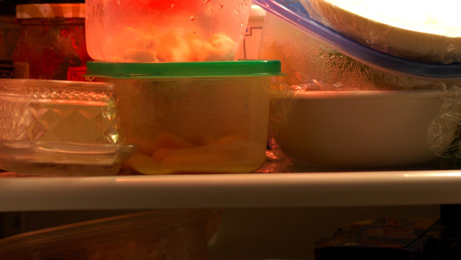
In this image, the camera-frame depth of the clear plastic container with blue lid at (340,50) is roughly 617 millimeters.
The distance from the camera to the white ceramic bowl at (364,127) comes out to 620 millimeters.
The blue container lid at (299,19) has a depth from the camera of 628 millimeters.
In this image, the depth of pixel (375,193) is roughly 579 millimeters.
